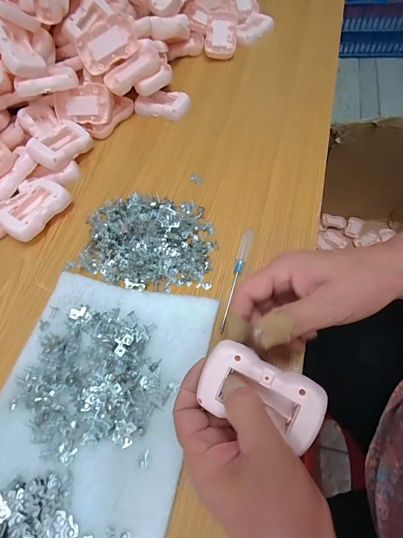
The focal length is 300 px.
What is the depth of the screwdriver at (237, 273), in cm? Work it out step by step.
Opposite edges: (251, 230), (220, 331)
True span parallel to the image plane ~ 11.4 cm
Apparent span = sqrt((251 - 220)**2 + (331 - 230)**2) = 106 px
Depth = focal length * true span / apparent span = 300 * 11.4 / 106 = 32.3 cm
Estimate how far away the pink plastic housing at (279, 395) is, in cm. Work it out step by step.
Opposite edges: (203, 367), (322, 424)
True span parallel to the image plane ~ 9.2 cm
Apparent span = sqrt((322 - 203)**2 + (424 - 367)**2) = 132 px
Depth = focal length * true span / apparent span = 300 * 9.2 / 132 = 20.9 cm
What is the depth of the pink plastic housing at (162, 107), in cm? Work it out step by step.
Opposite edges: (136, 99), (189, 108)
True span parallel to the image plane ~ 8.7 cm
Apparent span = sqrt((189 - 136)**2 + (108 - 99)**2) = 54 px
Depth = focal length * true span / apparent span = 300 * 8.7 / 54 = 48.3 cm
